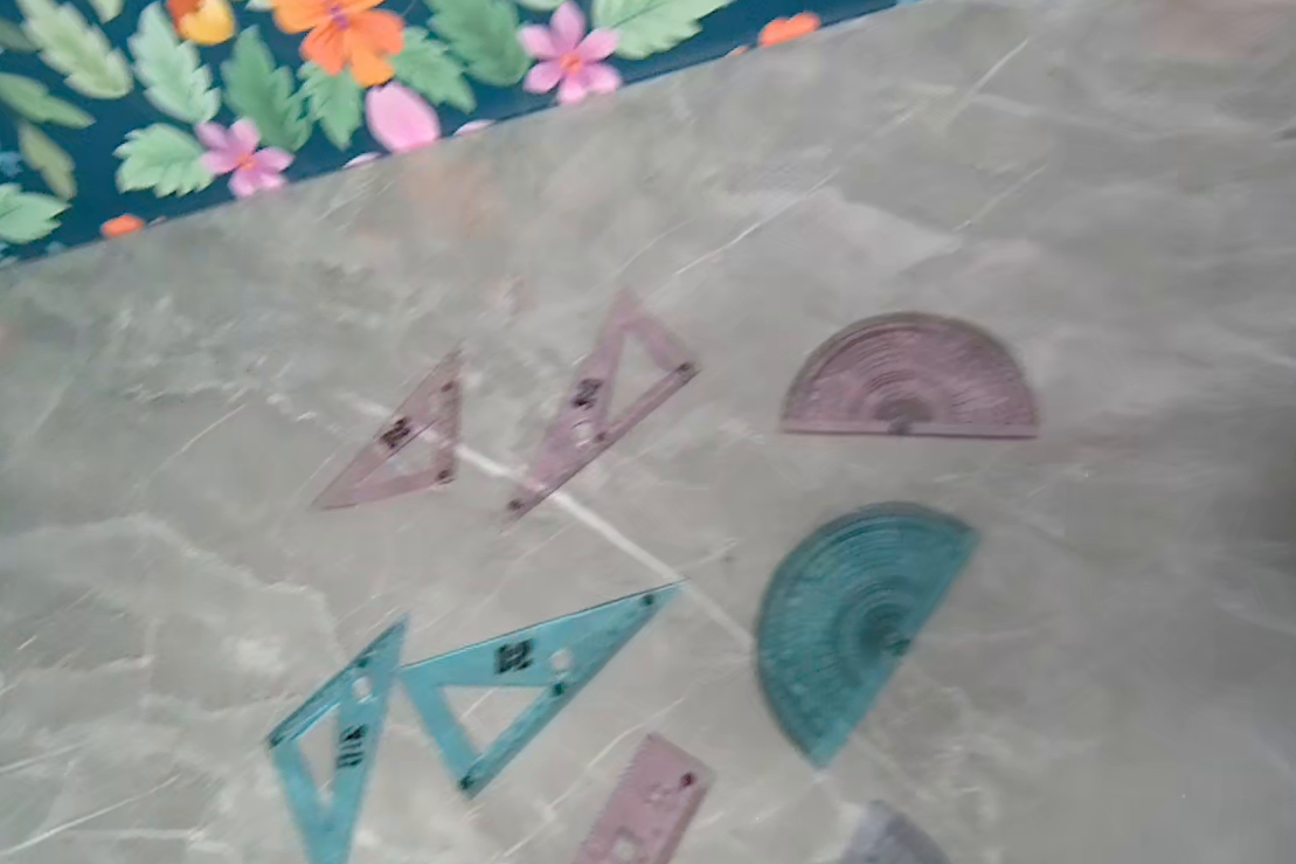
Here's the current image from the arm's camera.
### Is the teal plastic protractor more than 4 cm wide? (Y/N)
Y.

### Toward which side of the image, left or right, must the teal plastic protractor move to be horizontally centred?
left

